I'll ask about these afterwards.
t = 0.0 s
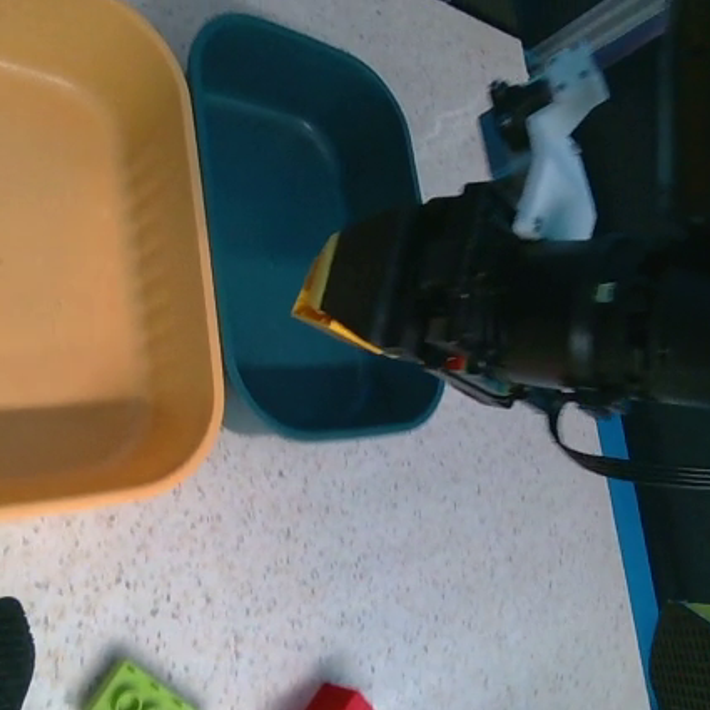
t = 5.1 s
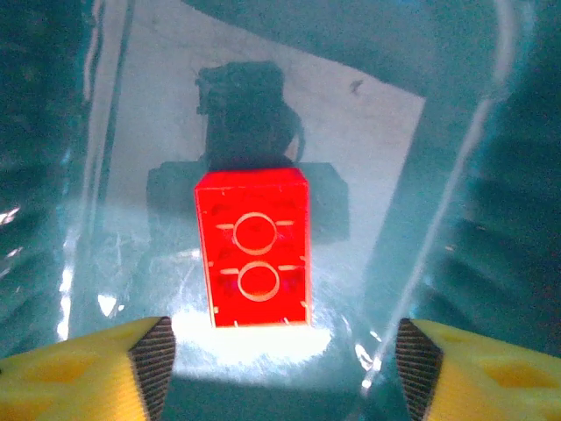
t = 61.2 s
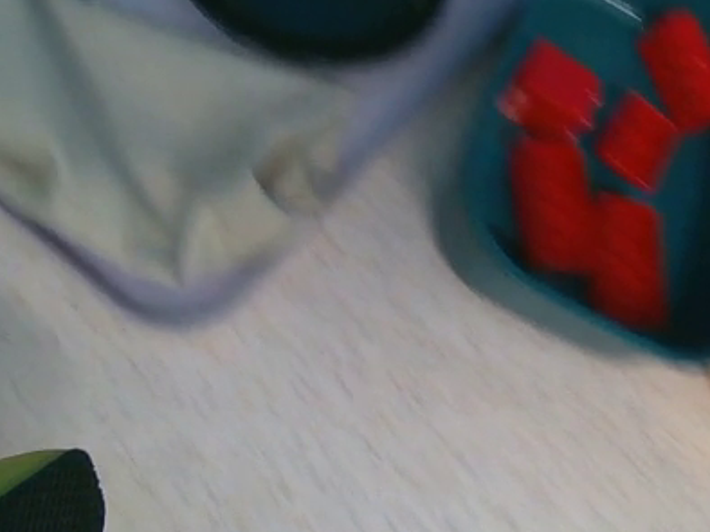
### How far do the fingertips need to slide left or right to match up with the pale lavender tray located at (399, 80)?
left: 2.0 cm

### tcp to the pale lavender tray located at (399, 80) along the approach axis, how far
29.3 cm

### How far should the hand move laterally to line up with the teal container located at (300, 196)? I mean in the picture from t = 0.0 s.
left: 3.0 cm

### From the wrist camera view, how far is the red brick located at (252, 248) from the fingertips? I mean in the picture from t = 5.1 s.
2.6 cm

